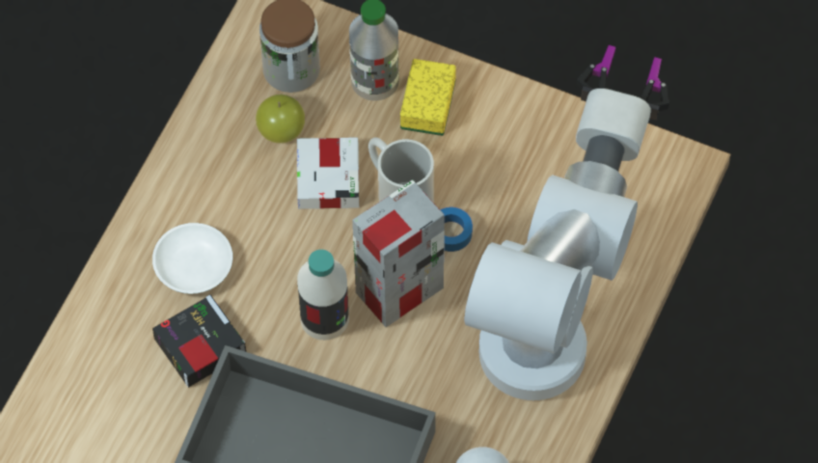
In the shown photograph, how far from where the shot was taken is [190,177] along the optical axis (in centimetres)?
374.8

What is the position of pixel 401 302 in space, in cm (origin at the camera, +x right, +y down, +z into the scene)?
(-0.9, 8.5, 361.7)

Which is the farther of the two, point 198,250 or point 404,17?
point 404,17

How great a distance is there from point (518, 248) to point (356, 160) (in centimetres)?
33.3

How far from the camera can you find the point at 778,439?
14.724 ft

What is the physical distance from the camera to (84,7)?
4.873 meters

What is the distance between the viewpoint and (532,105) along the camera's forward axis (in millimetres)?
3796

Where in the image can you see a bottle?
[323,296]

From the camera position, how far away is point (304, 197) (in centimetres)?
370.1

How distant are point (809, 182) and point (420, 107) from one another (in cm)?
113.4

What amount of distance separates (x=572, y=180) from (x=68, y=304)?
633mm

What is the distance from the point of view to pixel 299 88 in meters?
3.795

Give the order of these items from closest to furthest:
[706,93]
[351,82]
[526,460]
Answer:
[526,460] < [351,82] < [706,93]

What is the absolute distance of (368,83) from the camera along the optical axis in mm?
3767

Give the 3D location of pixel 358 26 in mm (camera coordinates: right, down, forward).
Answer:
(-62, -252, 3698)

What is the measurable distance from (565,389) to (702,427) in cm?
94.6

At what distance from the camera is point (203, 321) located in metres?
3.614

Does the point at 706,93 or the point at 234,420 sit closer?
the point at 234,420
